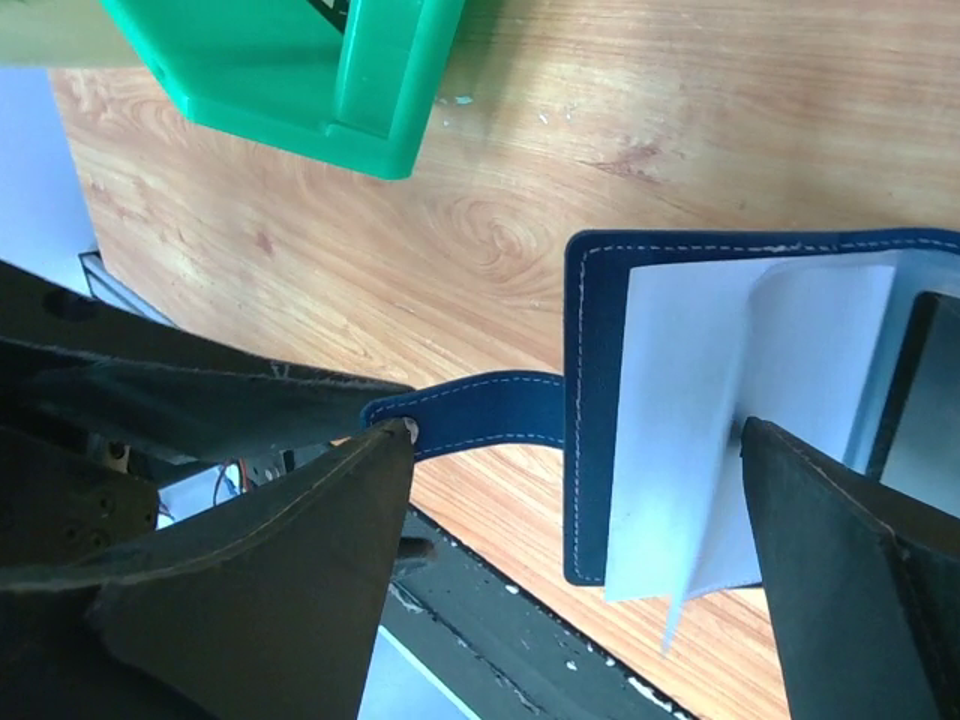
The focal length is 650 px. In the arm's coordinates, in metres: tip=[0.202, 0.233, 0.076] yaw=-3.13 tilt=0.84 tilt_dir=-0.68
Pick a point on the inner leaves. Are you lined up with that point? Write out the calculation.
Inner leaves: at (696, 435)
Spot straight below the gripper: (577, 419)
Offset right in the image ≈ 0.028 m
Offset up in the image ≈ 0.002 m
Image right, in the arm's axes = (cos(yaw), sin(yaw)) = (cos(-3.13), sin(-3.13)) = (-1.000, -0.012)
Image up, in the arm's axes = (-sin(yaw), cos(yaw)) = (0.012, -1.000)
Move = offset right × image right + offset up × image up = 0.028 × (-1.000, -0.012) + 0.002 × (0.012, -1.000) = (-0.028, -0.002) m
Target = tip + move = (0.202, 0.233) + (-0.028, -0.002) = (0.174, 0.231) m
Length of the move = √((-0.028)² + (-0.002)²) = 0.028 m
Lined up (within 0.02 m)? 0.028 ≥ 0.02, so no
